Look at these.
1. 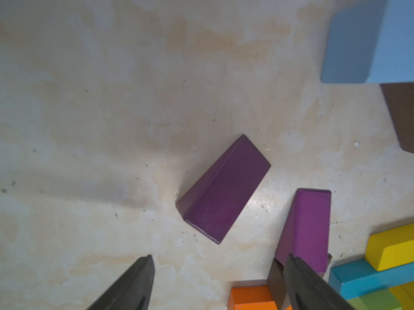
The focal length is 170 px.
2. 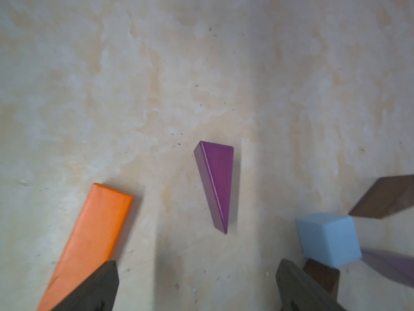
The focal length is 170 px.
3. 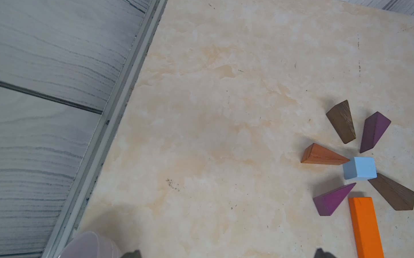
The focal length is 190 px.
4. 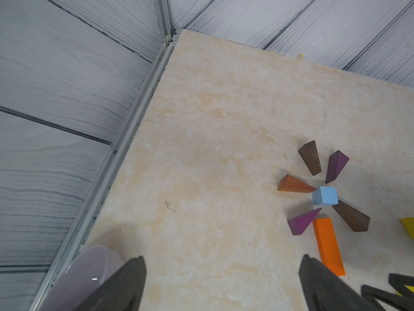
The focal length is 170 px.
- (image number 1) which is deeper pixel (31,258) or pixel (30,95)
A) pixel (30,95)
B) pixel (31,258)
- B
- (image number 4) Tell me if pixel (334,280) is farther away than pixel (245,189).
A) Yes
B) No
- B
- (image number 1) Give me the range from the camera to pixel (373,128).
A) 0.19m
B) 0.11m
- B
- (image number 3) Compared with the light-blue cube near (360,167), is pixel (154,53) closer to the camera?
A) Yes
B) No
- B
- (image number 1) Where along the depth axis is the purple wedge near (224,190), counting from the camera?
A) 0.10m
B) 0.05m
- A
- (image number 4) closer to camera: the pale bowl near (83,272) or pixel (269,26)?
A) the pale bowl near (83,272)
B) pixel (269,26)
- A
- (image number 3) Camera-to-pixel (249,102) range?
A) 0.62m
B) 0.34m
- B
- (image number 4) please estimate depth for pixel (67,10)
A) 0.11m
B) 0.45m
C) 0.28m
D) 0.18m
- C
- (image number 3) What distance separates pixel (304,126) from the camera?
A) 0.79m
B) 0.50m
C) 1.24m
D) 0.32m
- D
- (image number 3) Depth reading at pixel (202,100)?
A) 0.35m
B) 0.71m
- A
